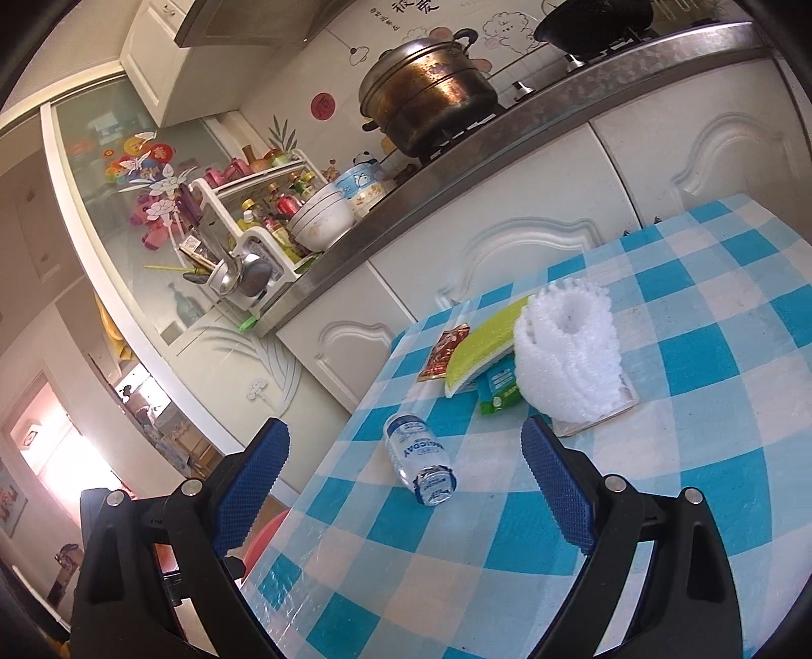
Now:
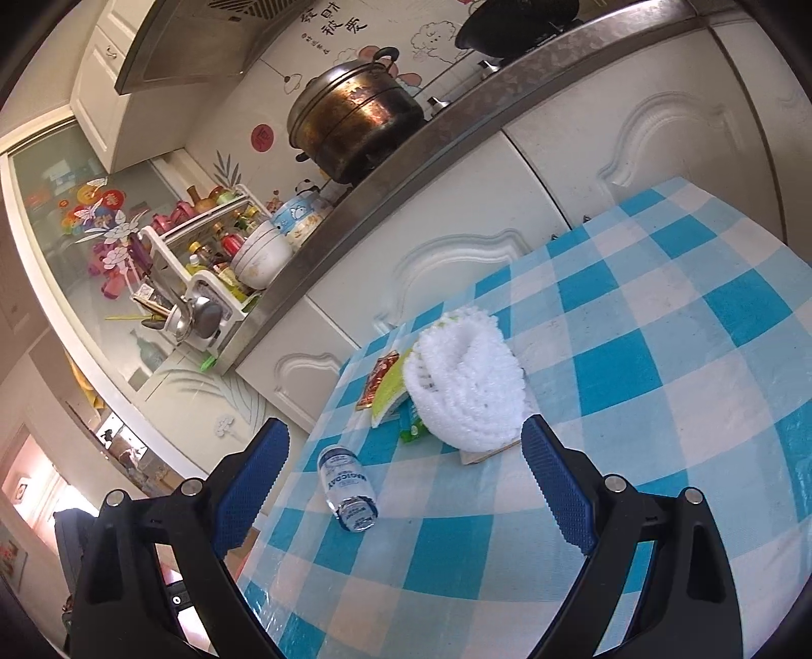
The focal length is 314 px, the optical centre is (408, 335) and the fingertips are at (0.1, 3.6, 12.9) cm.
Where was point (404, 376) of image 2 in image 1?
[516, 337]
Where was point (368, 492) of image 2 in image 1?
[447, 462]
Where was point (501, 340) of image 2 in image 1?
[611, 312]
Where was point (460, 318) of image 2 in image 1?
[568, 288]
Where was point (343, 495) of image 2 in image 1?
[420, 464]
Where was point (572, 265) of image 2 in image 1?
[648, 260]
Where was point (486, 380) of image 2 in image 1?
[604, 346]
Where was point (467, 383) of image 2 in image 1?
[588, 347]
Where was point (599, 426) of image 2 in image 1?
[687, 406]
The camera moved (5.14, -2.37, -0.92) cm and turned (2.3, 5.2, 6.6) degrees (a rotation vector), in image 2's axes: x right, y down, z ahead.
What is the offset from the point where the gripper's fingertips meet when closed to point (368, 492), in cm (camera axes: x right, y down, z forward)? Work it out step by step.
Same point in image 1: (447, 462)
Lens distortion: too large to triangulate
Depth by eye ≈ 21.7 cm
Right of the camera ≈ -3.1 cm
Down from the camera ≈ 12.0 cm
Offset = (right, down, depth) − fingertips = (-3.1, 12.0, 21.7) − (0.1, 3.6, 12.9) = (-3.2, 8.4, 8.8) cm
Between the fingers? no
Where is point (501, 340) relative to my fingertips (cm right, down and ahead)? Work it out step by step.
Same point in image 1: (611, 312)
Lens distortion: too large to triangulate
Depth by eye ≈ 18.5 cm
Right of the camera = (x − centre x) × depth / focal length = (501 − 408) × 18.5 / 314 = 5.5 cm
Down from the camera = (y − centre y) × depth / focal length = (340 − 335) × 18.5 / 314 = 0.3 cm
Offset = (right, down, depth) − fingertips = (5.5, 0.3, 18.5) − (0.1, 3.6, 12.9) = (5.4, -3.3, 5.6) cm
Between the fingers? no
